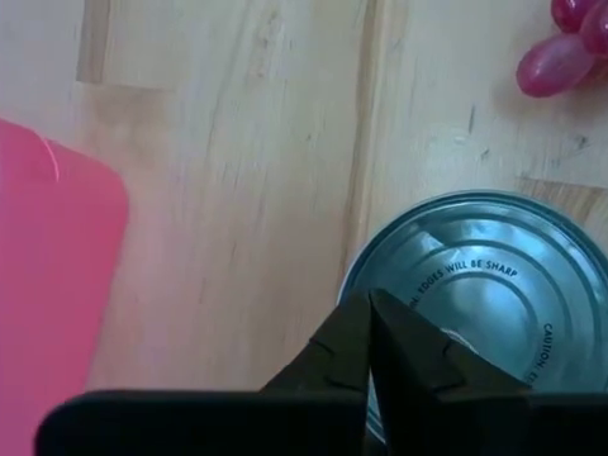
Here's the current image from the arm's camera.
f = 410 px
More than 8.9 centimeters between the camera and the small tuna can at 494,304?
yes
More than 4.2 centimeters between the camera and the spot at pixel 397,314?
yes
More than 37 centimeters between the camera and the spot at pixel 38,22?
no
